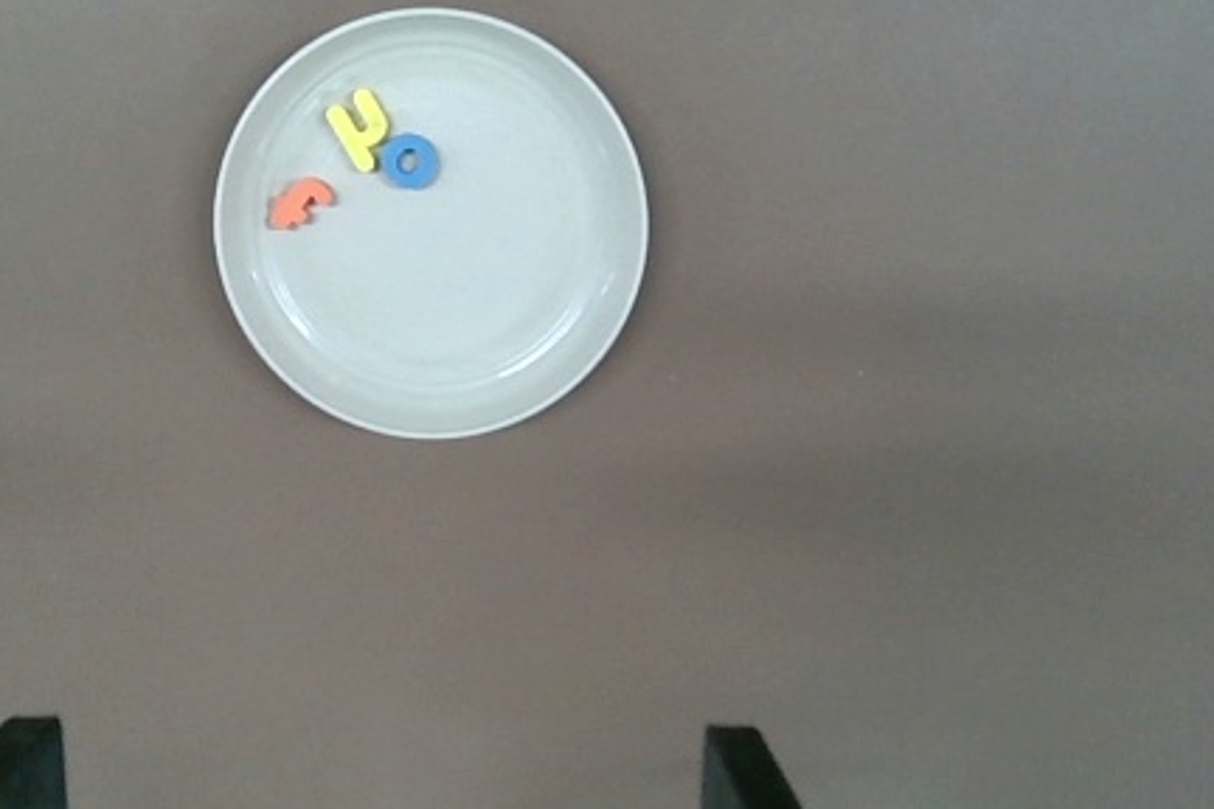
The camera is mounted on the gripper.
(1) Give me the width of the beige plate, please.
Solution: 8 inches wide.
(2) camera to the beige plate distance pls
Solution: Close to 21 inches.
